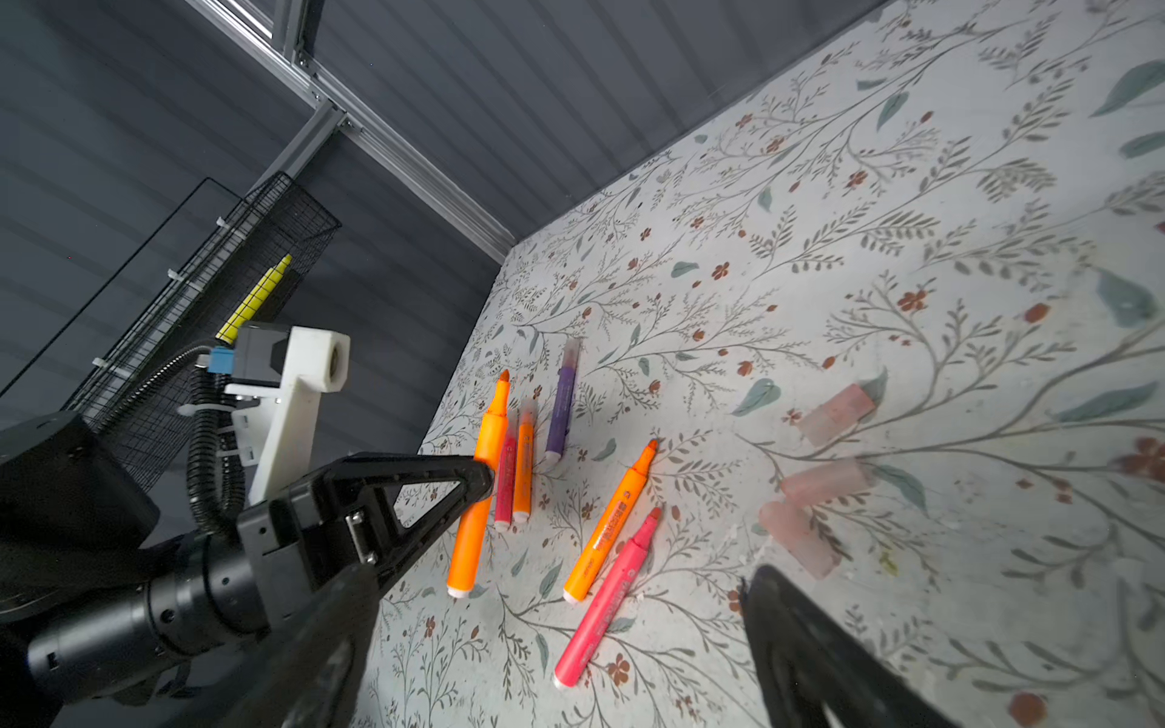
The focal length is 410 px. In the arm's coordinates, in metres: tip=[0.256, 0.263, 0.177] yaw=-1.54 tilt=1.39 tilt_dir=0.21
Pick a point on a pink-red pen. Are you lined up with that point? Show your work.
Pink-red pen: at (606, 599)
Where the gripper would land if lowered straight down: (841, 712)
Gap right in the picture: about -0.111 m
Gap up in the picture: about 0.065 m
Picture right, in the arm's axes = (cos(yaw), sin(yaw)) = (cos(-1.54), sin(-1.54)) = (0.031, -1.000)
Picture up, in the arm's axes = (-sin(yaw), cos(yaw)) = (1.000, 0.031)
Move = gap right * picture right + gap up * picture up = -0.111 * (0.031, -1.000) + 0.065 * (1.000, 0.031) = (0.062, 0.113) m
Goal = tip + move = (0.256, 0.263) + (0.062, 0.113) = (0.318, 0.376) m
Length of the move = sqrt(0.062^2 + 0.113^2) = 0.129 m
Lined up (within 0.02 m)? 0.129 >= 0.02, so no
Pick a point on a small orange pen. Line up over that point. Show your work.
Small orange pen: at (524, 472)
Where the gripper would land if lowered straight down: (841, 712)
Gap right in the picture: about -0.198 m
Gap up in the picture: about 0.195 m
Picture right, in the arm's axes = (cos(yaw), sin(yaw)) = (cos(-1.54), sin(-1.54)) = (0.031, -1.000)
Picture up, in the arm's axes = (-sin(yaw), cos(yaw)) = (1.000, 0.031)
Move = gap right * picture right + gap up * picture up = -0.198 * (0.031, -1.000) + 0.195 * (1.000, 0.031) = (0.189, 0.204) m
Goal = tip + move = (0.256, 0.263) + (0.189, 0.204) = (0.445, 0.467) m
Length of the move = sqrt(0.189^2 + 0.204^2) = 0.278 m
Lined up to begin with (within 0.02 m)? 0.278 >= 0.02, so no
